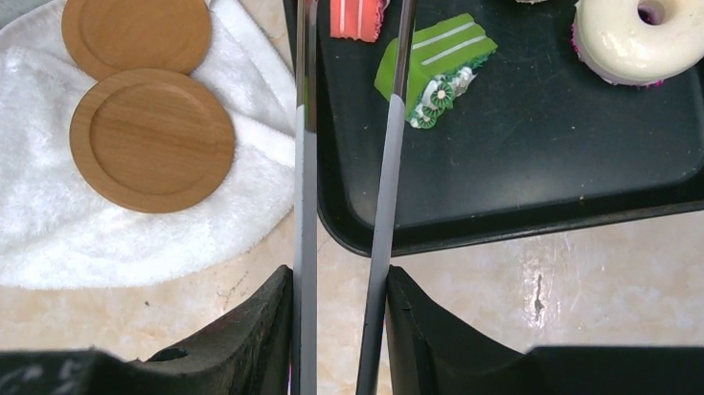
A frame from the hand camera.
With pixel x growing to the right, is the white doughnut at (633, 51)'s x-coordinate smaller or larger than the gripper's in the camera image? larger
To slide the white doughnut away from the centre of the photo, which side of it should I push, left or right? left
